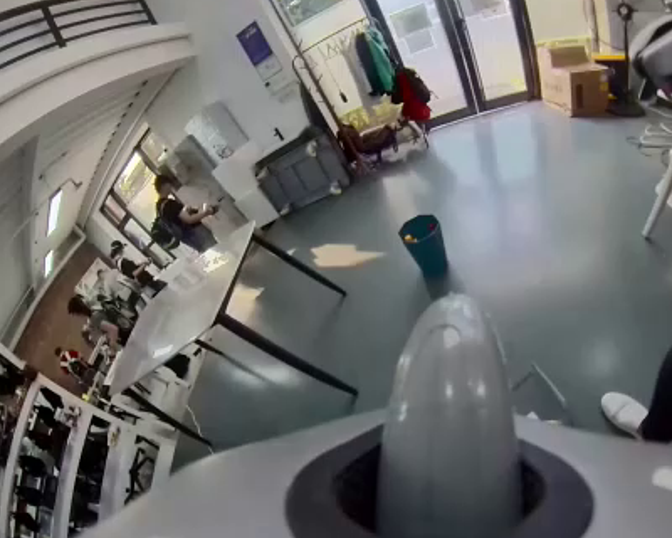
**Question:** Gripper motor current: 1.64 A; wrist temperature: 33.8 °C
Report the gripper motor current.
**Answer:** 1.64 A

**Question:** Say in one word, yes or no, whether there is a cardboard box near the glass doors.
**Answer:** Yes

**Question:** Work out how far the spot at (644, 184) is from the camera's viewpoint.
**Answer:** 72.0 centimeters

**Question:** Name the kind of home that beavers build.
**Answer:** Beavers build homes called lodges.

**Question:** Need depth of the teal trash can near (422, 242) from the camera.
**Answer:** 111.5 centimeters

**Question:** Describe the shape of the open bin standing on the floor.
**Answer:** It is roughly cylindrical, tapering slightly towards the base.

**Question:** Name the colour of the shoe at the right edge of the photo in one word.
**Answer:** White

